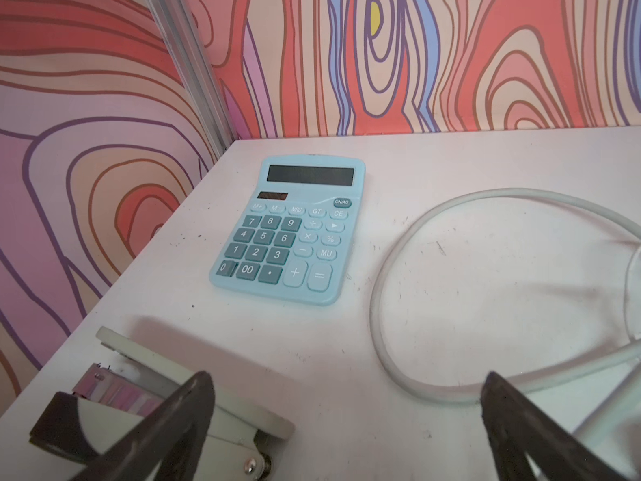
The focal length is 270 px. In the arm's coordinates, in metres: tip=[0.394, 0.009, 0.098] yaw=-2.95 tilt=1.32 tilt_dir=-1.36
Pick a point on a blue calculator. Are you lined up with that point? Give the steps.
Blue calculator: pixel (289, 230)
Going straight down, the gripper lands at: (357, 453)
Error right in the picture ~ -0.054 m
Error up in the picture ~ 0.151 m
Picture right, in the arm's axes = (cos(yaw), sin(yaw)) = (cos(-2.95), sin(-2.95)) = (-0.982, -0.190)
Picture up, in the arm's axes = (-sin(yaw), cos(yaw)) = (0.190, -0.982)
Move = error right * picture right + error up * picture up = -0.054 * (-0.982, -0.190) + 0.151 * (0.190, -0.982) = (0.082, -0.138) m
Target = tip + move = (0.394, 0.009) + (0.082, -0.138) = (0.476, -0.129) m
Distance to move = sqrt(0.082**2 + (-0.138)**2) = 0.161 m
Lined up (within 0.02 m)? 0.161 >= 0.02, so no
